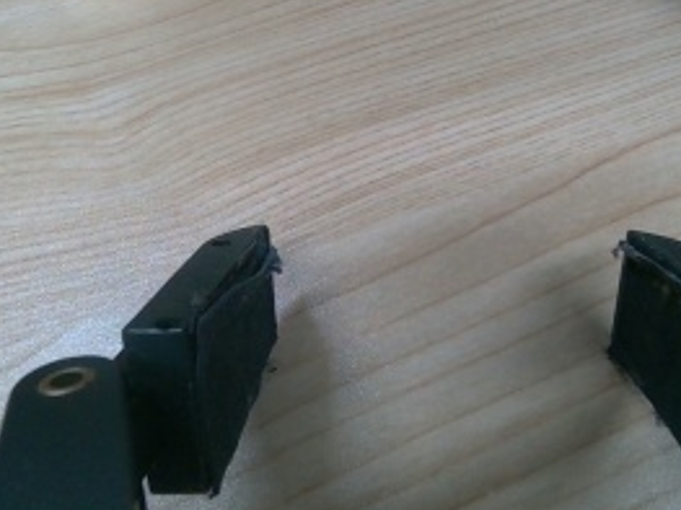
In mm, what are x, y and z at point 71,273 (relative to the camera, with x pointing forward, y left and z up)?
(119, 54, -4)

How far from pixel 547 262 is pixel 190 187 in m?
0.078

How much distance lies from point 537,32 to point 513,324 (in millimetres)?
83

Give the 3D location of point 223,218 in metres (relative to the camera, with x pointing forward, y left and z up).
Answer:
(0.122, 0.024, 0.008)

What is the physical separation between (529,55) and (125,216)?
105 millimetres

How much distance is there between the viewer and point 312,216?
121mm

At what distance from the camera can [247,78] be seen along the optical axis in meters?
0.141

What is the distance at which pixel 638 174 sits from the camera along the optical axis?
12.0 cm

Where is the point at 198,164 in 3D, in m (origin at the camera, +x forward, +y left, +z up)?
(0.130, 0.032, 0.021)

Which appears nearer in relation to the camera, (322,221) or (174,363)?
(174,363)

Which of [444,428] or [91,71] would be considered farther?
[91,71]

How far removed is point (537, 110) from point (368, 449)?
0.087m

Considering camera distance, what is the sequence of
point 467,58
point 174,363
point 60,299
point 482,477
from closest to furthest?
point 174,363 < point 482,477 < point 60,299 < point 467,58

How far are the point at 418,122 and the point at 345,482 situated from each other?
80 mm

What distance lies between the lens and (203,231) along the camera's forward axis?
0.121 meters

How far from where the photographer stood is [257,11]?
0.153 metres

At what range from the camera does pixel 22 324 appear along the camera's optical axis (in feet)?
0.375

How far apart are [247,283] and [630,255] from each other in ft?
0.197

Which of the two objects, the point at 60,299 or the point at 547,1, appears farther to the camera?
the point at 547,1

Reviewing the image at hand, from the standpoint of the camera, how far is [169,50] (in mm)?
148

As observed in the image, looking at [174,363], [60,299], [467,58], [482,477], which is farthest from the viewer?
[467,58]

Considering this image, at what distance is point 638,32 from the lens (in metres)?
0.141

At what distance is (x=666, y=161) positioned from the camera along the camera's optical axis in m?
0.121
